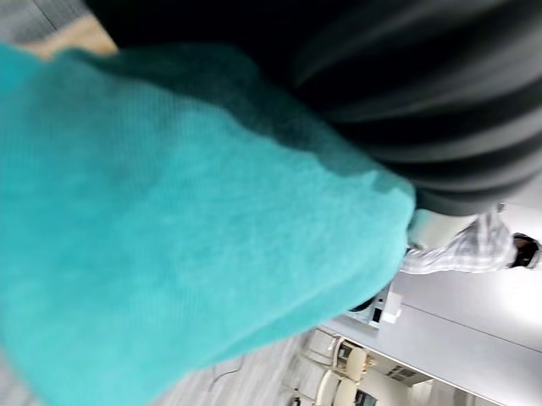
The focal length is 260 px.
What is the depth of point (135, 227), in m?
0.064
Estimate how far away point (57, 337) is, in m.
0.064
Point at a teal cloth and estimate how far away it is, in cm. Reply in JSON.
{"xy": [189, 220], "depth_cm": 6.7}
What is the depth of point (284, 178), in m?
0.072
